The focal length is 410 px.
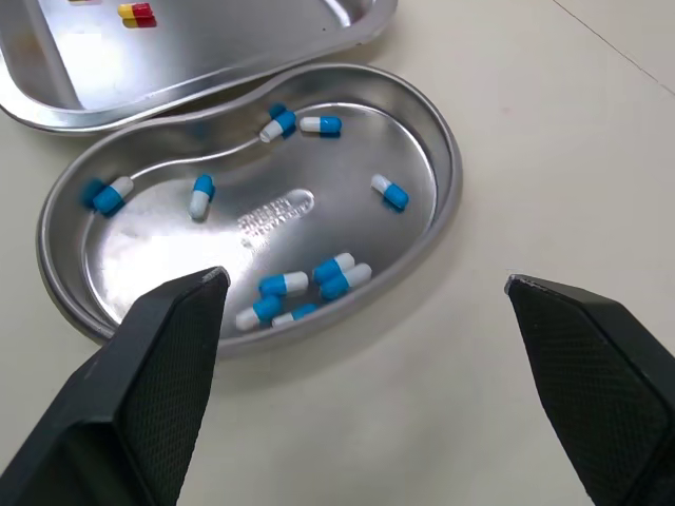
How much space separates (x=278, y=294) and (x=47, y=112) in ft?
0.426

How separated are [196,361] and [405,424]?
104 millimetres

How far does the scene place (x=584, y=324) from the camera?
7.2 centimetres

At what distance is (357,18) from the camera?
247mm

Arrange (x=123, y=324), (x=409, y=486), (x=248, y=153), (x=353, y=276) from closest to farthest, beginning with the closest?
(x=123, y=324), (x=409, y=486), (x=353, y=276), (x=248, y=153)

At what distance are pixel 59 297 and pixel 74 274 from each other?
1.8 cm

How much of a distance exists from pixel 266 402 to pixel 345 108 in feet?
0.493

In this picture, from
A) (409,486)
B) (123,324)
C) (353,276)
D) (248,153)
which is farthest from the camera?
(248,153)

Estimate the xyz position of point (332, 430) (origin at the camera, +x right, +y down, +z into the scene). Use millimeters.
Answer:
(-2, 66, 155)

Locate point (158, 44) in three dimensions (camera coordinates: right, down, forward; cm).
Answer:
(-10.6, -12.5, 24.0)

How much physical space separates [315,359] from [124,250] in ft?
0.309

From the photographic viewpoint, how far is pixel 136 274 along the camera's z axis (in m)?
0.172

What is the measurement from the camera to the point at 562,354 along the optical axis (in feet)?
0.260

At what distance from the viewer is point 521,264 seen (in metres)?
0.194

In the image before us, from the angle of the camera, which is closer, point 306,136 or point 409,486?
point 409,486

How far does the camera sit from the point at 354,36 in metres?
0.211

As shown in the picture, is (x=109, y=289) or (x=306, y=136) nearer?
(x=109, y=289)

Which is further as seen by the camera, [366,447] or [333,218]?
[333,218]

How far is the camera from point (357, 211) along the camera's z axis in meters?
0.192

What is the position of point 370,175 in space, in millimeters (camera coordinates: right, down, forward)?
(16, -39, 200)

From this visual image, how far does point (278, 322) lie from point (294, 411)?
3.5 centimetres

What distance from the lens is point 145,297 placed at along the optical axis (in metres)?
0.074

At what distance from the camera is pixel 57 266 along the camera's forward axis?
0.499ft
